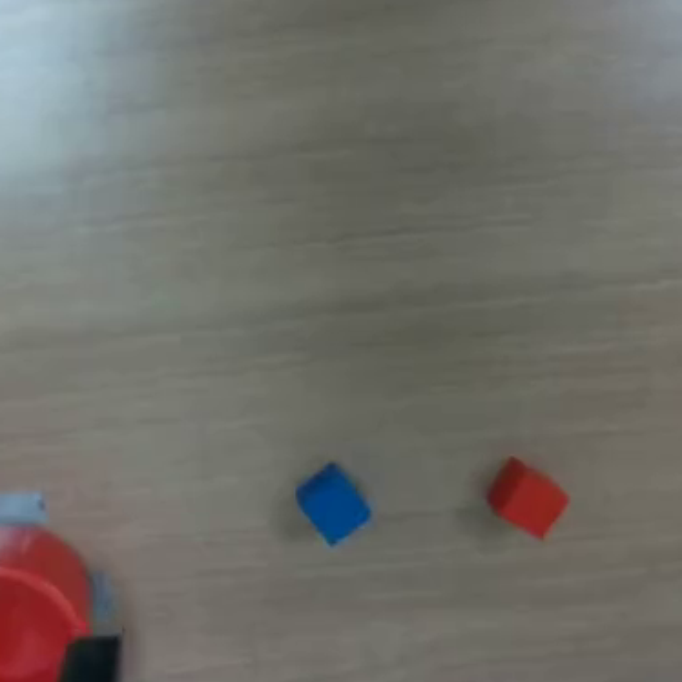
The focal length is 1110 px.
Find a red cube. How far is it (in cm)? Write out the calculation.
Location: (527, 498)
Opposite edges: (513, 522), (541, 475)
Apparent span = sqrt((541 - 513)**2 + (522 - 475)**2) = 55 px
Physical span ~ 2.6 cm
Distance from the camera = focal length * physical span / apparent span = 1110 * 2.6 / 55 = 52.5 cm
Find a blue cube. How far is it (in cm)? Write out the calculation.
Location: (329, 496)
Opposite edges: (312, 476), (352, 530)
Apparent span = sqrt((352 - 312)**2 + (530 - 476)**2) = 67 px
Physical span ~ 3.2 cm
Distance from the camera = focal length * physical span / apparent span = 1110 * 3.2 / 67 = 53.0 cm
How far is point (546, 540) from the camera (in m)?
0.57
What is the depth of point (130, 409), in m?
0.55
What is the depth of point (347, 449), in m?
0.56
